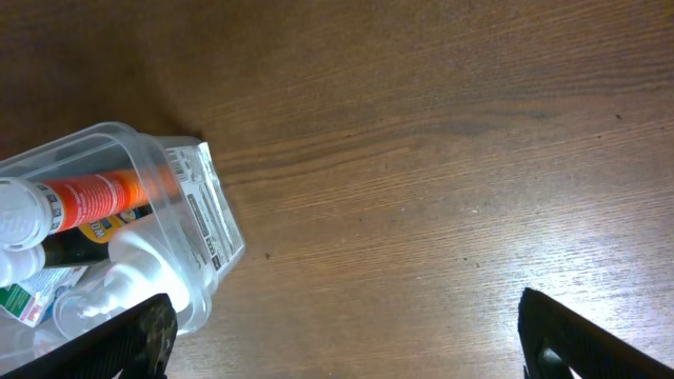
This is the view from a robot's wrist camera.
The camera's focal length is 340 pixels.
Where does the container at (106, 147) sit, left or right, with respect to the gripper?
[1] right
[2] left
2

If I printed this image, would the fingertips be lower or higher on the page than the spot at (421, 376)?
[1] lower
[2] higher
2

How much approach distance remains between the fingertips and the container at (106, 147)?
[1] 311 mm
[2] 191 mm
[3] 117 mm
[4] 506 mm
3

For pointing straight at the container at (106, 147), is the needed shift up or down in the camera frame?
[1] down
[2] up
2

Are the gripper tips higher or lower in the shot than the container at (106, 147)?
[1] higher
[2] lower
2

